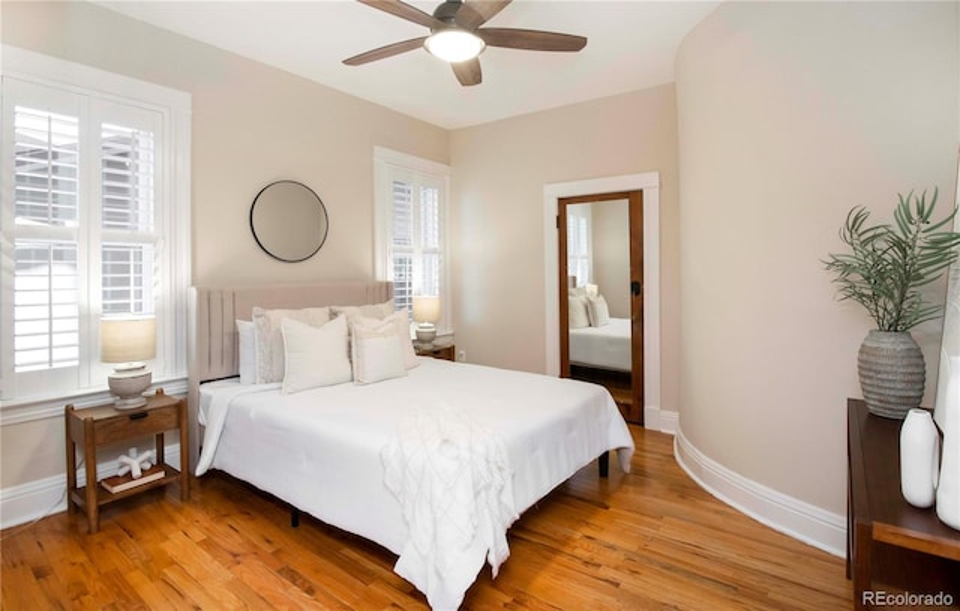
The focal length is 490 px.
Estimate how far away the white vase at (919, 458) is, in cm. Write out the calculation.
Endpoints: (920, 408), (920, 508)
True size ≈ 23.0 cm
Size in pixels = 508 - 408 = 100 px
Distance = focal length * true size / size in pixels = 490 * 23.0 / 100 = 112.7 cm
